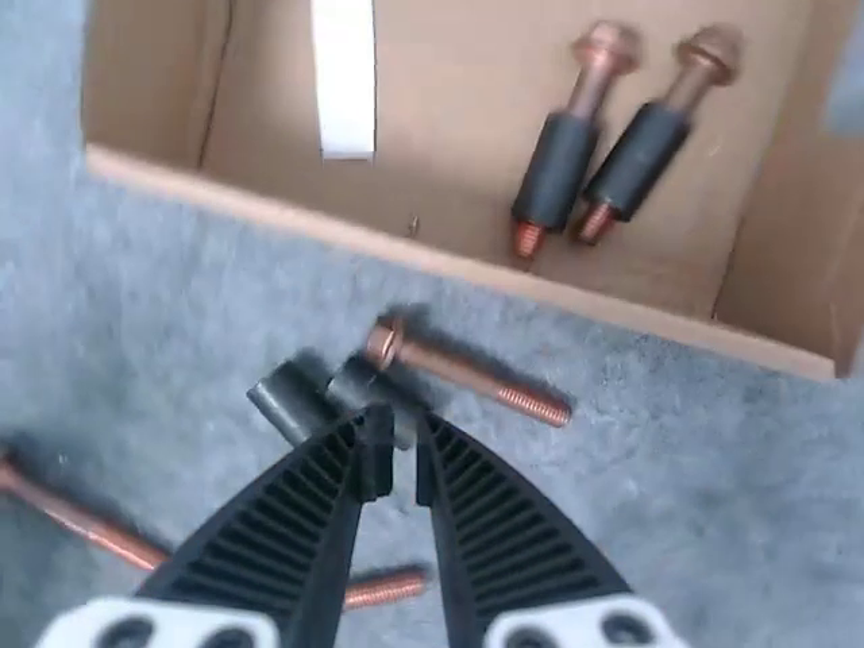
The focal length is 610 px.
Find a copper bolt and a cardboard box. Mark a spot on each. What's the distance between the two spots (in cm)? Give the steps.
Copper bolt: at (388, 344), depth ≈ 19.5 cm
Cardboard box: at (739, 262), depth ≈ 20.5 cm
Gap across the image ≈ 12.0 cm
Depth gap = 20.5 - 19.5 = 1.0 cm
Straight-line distance = √(gap across the image² + depth gap²) = √(12.0² + 1.0²) = 12.0 cm
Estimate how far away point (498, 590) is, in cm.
8.4
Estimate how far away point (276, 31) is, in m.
0.196
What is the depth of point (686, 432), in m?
0.220
